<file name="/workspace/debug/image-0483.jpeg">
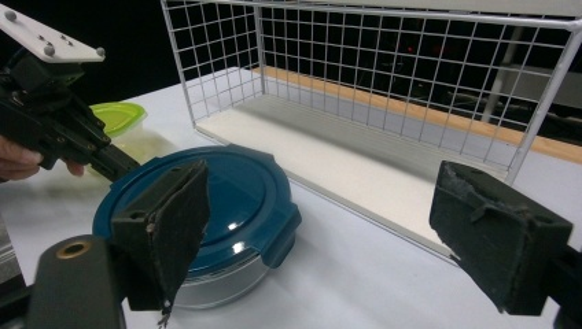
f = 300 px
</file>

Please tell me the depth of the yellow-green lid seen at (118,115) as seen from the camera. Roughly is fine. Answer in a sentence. From where the picture was taken, the yellow-green lid seen at (118,115) is about 15 inches away.
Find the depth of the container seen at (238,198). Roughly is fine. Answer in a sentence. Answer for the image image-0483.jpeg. The z-distance from the camera to the container seen at (238,198) is 9 inches.
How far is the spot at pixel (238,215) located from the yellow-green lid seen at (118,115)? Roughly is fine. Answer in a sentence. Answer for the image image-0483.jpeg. The Euclidean distance from the spot at pixel (238,215) to the yellow-green lid seen at (118,115) measures 11 inches.
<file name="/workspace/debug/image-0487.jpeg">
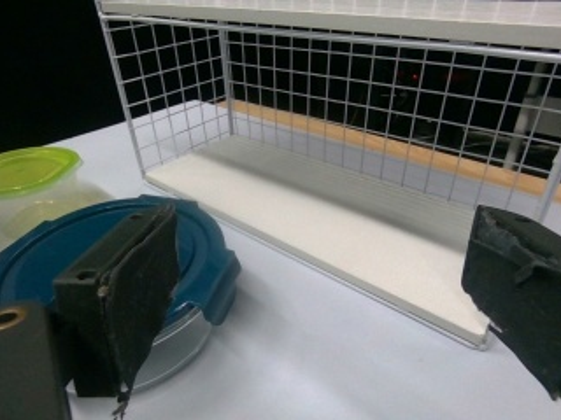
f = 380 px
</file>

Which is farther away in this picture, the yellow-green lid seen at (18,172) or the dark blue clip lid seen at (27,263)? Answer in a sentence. Of the yellow-green lid seen at (18,172) and the dark blue clip lid seen at (27,263), the one sitting further away is the yellow-green lid.
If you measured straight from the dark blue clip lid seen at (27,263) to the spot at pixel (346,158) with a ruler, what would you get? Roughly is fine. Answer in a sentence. distance from the dark blue clip lid seen at (27,263) to the spot at pixel (346,158) is roughly 15 inches
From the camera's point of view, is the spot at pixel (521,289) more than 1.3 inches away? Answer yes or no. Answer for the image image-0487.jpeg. Yes
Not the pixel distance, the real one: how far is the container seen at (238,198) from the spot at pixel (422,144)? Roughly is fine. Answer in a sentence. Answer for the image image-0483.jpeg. Taking depth into account, the container seen at (238,198) and the spot at pixel (422,144) are 10 inches apart.
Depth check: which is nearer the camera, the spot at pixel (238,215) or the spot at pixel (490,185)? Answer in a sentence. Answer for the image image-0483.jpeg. The spot at pixel (238,215) and the spot at pixel (490,185) differ in depth, and the closer of them is the spot at pixel (490,185).
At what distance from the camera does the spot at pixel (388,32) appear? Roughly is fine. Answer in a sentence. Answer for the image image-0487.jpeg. The photo places the spot at pixel (388,32) at a depth of 8 inches.
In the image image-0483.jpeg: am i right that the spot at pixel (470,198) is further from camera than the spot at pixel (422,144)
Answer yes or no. No
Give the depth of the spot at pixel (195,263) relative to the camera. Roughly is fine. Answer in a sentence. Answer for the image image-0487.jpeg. Along the camera's viewing axis, the spot at pixel (195,263) is 9 inches out.
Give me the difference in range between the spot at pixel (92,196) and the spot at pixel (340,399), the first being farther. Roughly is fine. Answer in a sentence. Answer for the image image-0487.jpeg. How much farther the spot at pixel (92,196) is than the spot at pixel (340,399) from the camera: 8 inches.
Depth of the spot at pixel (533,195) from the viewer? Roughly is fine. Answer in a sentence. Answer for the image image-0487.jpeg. From the look of it, the spot at pixel (533,195) is 16 inches from the camera.
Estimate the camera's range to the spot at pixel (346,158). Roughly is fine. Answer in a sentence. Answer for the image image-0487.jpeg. The z-distance from the camera to the spot at pixel (346,158) is 20 inches.
